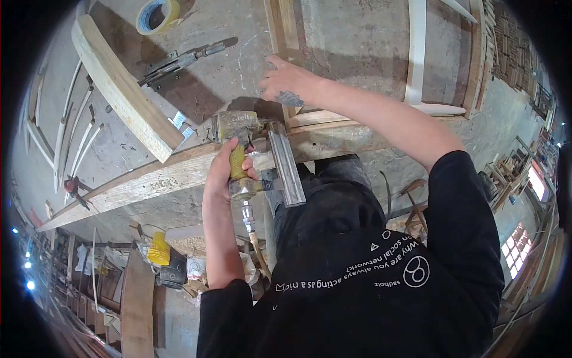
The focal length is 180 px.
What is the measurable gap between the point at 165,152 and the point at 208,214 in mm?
162

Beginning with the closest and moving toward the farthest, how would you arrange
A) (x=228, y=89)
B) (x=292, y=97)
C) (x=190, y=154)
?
(x=292, y=97) → (x=228, y=89) → (x=190, y=154)

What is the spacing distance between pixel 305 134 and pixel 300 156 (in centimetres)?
6.4

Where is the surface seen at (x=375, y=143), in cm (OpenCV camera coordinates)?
(24.3, -12.9, 48.0)

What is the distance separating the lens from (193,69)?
299 mm

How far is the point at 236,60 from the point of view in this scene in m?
0.312

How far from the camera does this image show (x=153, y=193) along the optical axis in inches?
18.37

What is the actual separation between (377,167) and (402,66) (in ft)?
4.786

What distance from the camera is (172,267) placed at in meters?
2.046

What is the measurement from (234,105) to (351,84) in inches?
11.61

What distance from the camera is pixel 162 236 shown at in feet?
6.284

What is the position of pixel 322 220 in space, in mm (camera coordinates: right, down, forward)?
(63, 67, 368)

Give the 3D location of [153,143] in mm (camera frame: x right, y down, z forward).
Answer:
(-283, -92, 288)

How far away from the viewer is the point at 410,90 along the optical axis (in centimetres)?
38.4

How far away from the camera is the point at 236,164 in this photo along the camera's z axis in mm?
345

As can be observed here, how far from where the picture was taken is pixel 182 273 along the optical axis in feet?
6.983

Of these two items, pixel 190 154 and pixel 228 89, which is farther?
pixel 190 154

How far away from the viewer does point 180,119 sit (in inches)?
14.80

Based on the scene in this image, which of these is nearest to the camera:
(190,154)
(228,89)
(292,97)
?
(292,97)

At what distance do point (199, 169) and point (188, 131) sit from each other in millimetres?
109

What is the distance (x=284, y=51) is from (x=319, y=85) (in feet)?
0.443
